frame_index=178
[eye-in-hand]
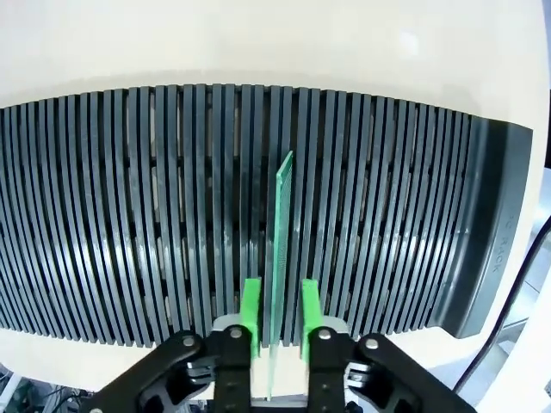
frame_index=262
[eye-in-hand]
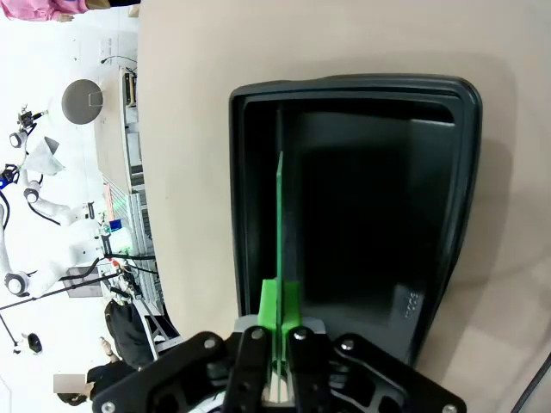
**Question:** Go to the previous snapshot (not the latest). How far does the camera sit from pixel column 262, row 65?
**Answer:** 174 mm

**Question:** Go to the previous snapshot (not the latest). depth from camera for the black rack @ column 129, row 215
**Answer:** 174 mm

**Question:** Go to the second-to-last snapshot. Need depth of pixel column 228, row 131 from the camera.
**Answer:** 163 mm

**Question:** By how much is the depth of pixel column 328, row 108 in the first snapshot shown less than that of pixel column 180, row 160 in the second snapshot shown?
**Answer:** 169 mm

